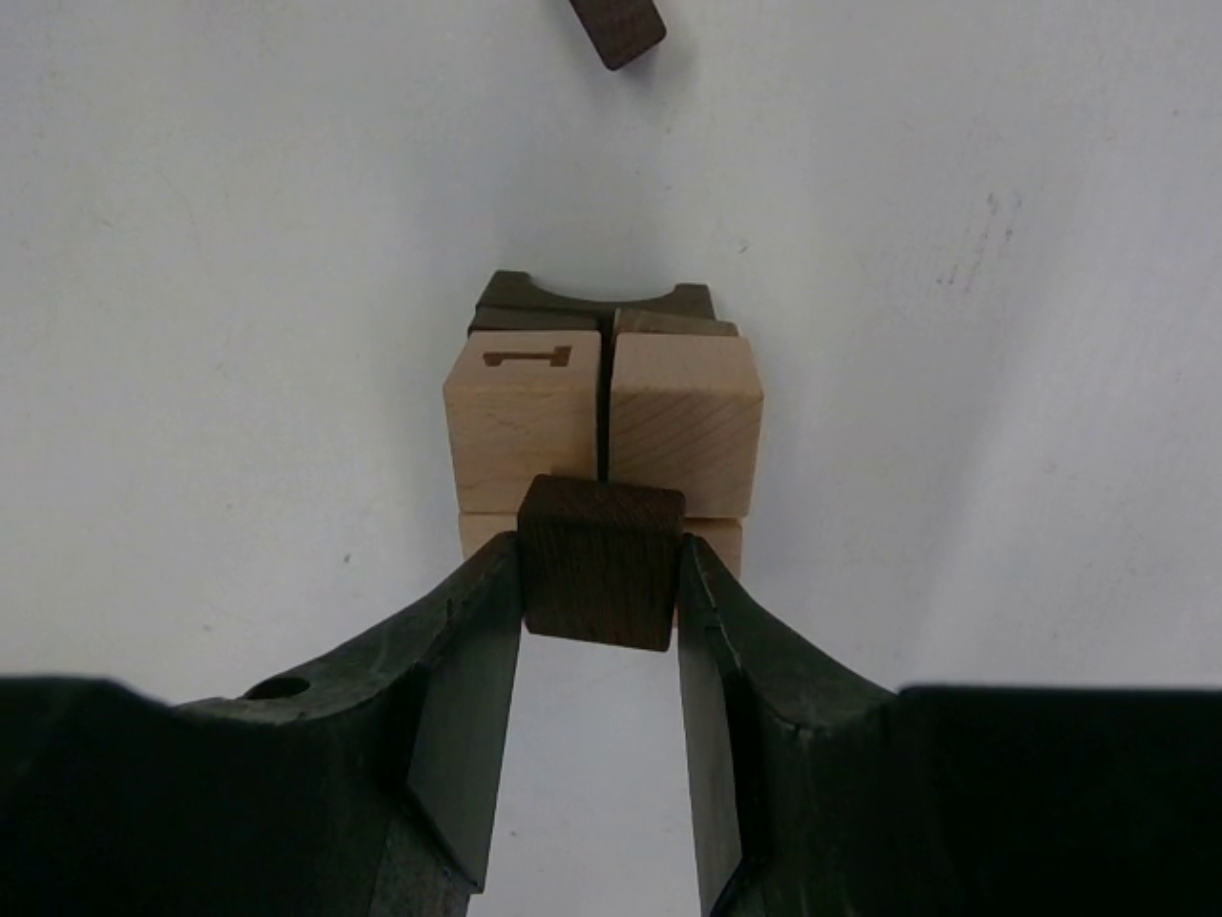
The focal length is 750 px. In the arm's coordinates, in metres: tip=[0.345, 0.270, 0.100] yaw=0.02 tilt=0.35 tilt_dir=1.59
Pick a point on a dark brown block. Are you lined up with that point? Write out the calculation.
Dark brown block: pixel (602, 562)
Where the gripper would land: (599, 548)
Offset right in the picture ~ 0.001 m
Offset up in the picture ~ 0.004 m
Picture right, in the arm's axes = (cos(yaw), sin(yaw)) = (cos(0.02), sin(0.02)) = (1.000, 0.020)
Picture up, in the arm's axes = (-sin(yaw), cos(yaw)) = (-0.020, 1.000)
Move = offset right * picture right + offset up * picture up = 0.001 * (1.000, 0.020) + 0.004 * (-0.020, 1.000) = (0.001, 0.004) m
Target = tip + move = (0.345, 0.270) + (0.001, 0.004) = (0.346, 0.274) m
Distance to move = sqrt(0.001**2 + 0.004**2) = 0.004 m
Lined up (within 0.02 m)? 0.004 < 0.02, so yes
